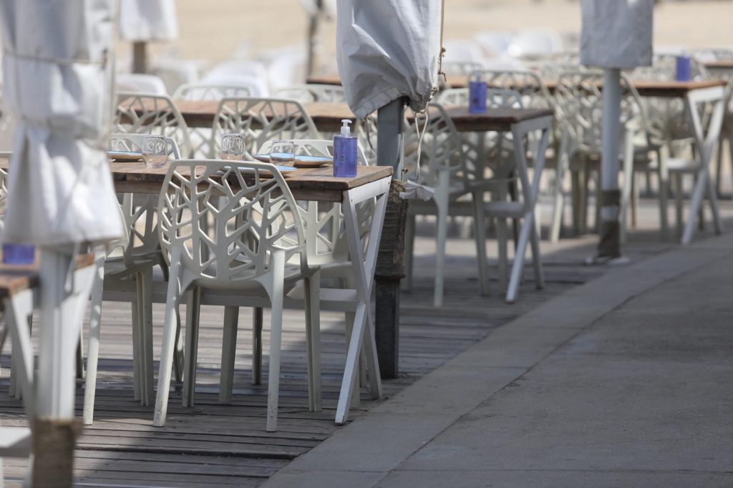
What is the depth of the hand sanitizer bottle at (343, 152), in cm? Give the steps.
Endpoints: (345, 119), (345, 178)
Real size ~ 19.7 cm
Size in pixels = 178 - 119 = 59 px
Focal length ~ 2640 px
Depth = focal length * real size / size in pixels = 2640 * 19.7 / 59 = 881.5 cm
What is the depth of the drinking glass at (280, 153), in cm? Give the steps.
Endpoints: (269, 153), (294, 153)
Real size ~ 9.2 cm
Size in pixels = 294 - 269 = 25 px
Depth = focal length * real size / size in pixels = 2640 * 9.2 / 25 = 971.5 cm
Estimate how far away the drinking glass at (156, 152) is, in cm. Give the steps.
Endpoints: (154, 136), (154, 168)
Real size ~ 11.6 cm
Size in pixels = 168 - 136 = 32 px
Depth = focal length * real size / size in pixels = 2640 * 11.6 / 32 = 957.0 cm
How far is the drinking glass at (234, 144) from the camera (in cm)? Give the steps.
Endpoints: (233, 132), (233, 160)
Real size ~ 9.9 cm
Size in pixels = 160 - 132 = 28 px
Depth = focal length * real size / size in pixels = 2640 * 9.9 / 28 = 933.4 cm
